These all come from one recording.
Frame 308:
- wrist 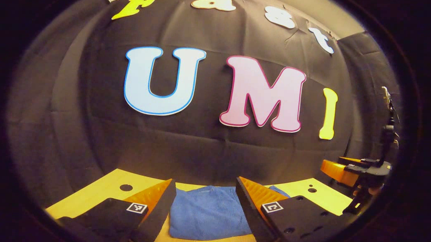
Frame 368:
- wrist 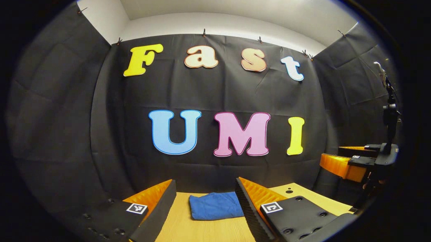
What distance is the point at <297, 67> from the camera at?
around 0.897 m

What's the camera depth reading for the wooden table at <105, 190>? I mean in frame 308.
around 0.300 m

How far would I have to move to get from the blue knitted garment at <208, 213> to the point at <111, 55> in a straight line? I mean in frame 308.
around 0.848 m

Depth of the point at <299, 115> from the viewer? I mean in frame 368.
around 0.862 m

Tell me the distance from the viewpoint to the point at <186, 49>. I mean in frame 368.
around 0.832 m

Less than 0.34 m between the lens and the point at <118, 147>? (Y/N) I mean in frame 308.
N

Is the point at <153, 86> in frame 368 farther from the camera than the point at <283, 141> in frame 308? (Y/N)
Y

